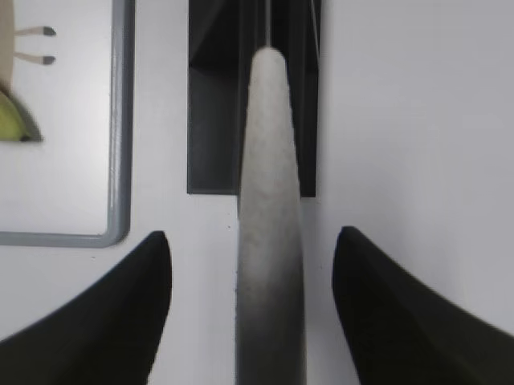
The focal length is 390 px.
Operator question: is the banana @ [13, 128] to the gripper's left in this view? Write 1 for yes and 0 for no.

1

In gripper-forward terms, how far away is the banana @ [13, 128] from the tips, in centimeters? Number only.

10.3

